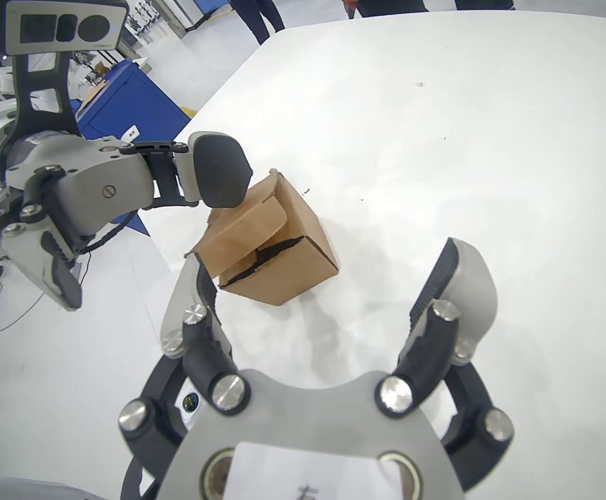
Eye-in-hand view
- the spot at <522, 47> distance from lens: 0.25 meters
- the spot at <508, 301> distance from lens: 0.16 meters
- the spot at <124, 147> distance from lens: 0.14 meters
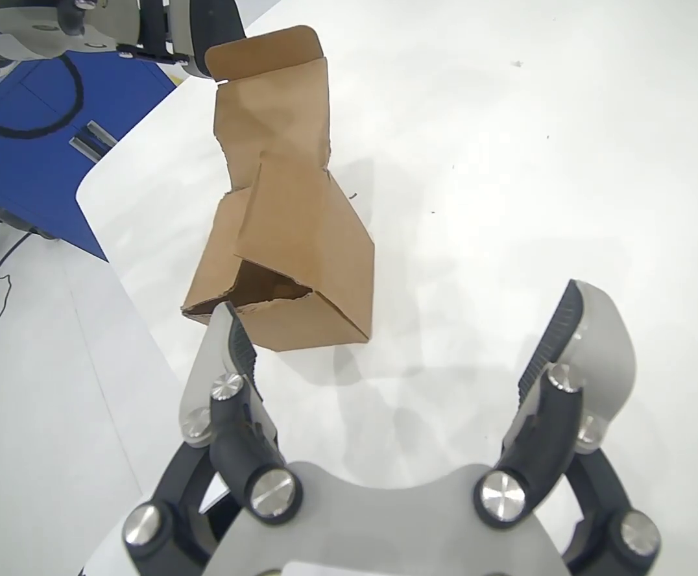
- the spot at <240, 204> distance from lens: 0.19 meters
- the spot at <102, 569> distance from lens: 0.59 meters
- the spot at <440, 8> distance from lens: 0.36 meters
